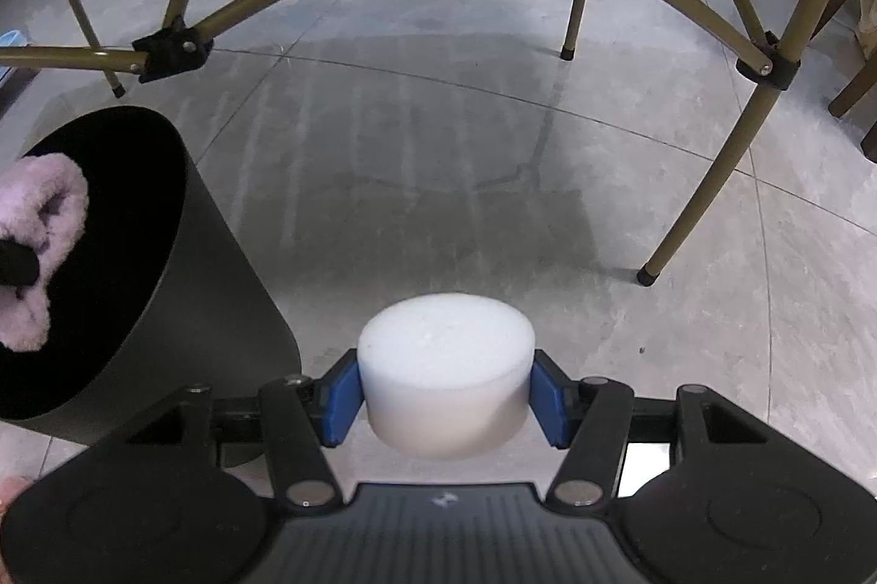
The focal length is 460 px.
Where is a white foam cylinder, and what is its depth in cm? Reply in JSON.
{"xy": [446, 368], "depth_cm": 11.2}
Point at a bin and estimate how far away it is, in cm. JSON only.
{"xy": [200, 313], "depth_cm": 21.6}
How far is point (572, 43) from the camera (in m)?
0.68
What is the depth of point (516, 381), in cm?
11.4
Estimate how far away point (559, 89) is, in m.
0.67
